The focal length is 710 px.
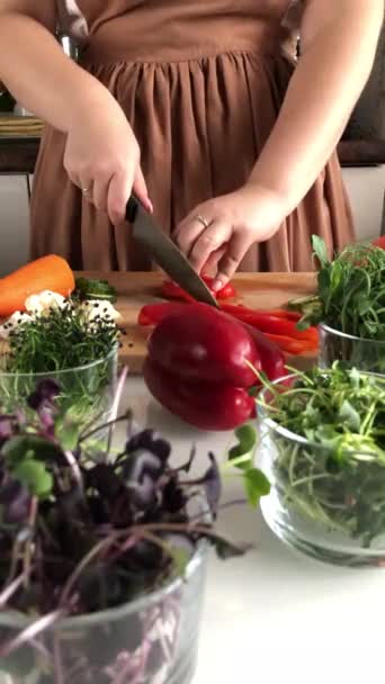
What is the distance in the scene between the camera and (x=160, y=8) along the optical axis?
3.18ft

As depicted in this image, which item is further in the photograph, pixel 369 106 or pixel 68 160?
pixel 369 106

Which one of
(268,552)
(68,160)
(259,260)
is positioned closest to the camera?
(268,552)

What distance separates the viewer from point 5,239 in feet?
5.78

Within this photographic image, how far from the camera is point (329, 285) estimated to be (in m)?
0.61

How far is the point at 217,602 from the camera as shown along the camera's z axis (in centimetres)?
41

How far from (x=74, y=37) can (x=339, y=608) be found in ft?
2.95

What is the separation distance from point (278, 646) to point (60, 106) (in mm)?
723

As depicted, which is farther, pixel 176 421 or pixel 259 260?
pixel 259 260

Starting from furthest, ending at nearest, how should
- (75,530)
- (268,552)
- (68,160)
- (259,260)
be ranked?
(259,260) → (68,160) → (268,552) → (75,530)

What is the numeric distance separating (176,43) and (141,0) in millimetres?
72

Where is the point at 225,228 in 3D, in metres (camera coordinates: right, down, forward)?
(0.04, -0.13, 0.80)

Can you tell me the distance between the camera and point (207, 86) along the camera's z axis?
1.00 m

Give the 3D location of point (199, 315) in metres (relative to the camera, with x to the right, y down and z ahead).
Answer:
(0.01, -0.02, 0.63)

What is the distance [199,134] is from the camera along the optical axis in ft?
3.33

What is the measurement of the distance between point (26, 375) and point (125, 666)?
0.87ft

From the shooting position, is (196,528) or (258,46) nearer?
(196,528)

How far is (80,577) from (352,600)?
21cm

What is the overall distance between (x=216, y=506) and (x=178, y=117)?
2.63 feet

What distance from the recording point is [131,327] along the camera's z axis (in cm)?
84

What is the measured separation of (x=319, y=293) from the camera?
2.04ft

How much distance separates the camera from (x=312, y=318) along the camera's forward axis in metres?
0.63

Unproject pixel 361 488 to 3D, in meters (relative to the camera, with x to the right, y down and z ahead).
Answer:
(0.10, 0.08, 0.40)
